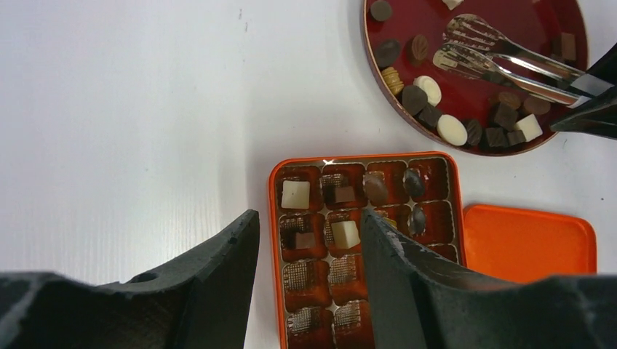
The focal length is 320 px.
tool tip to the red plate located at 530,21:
45 cm.
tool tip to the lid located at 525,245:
35 cm.
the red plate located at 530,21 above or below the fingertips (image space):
Above.
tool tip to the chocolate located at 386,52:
26 cm.
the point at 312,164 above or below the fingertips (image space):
Above.
